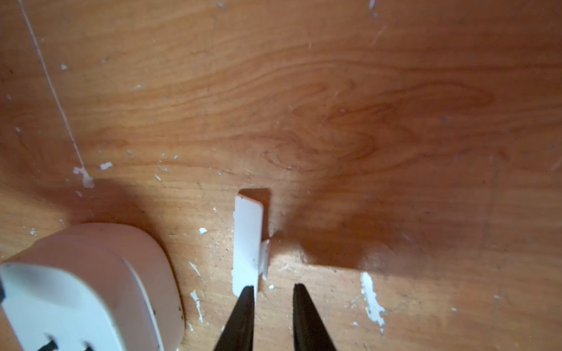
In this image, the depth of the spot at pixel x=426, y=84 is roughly 80 mm.
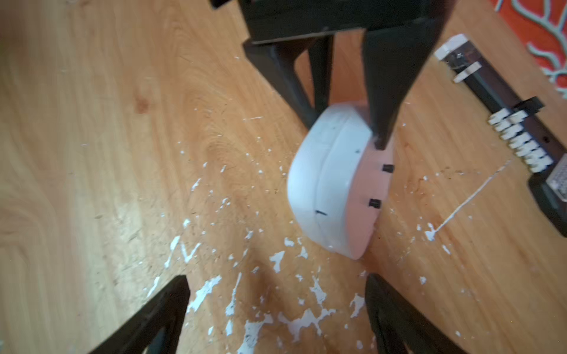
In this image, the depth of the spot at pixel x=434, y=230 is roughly 211 mm.
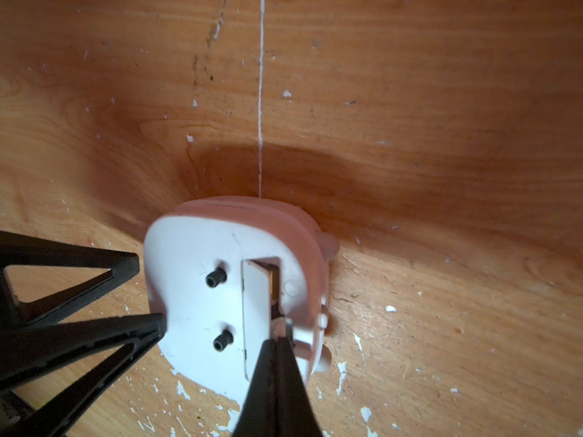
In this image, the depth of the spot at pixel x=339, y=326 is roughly 141 mm.
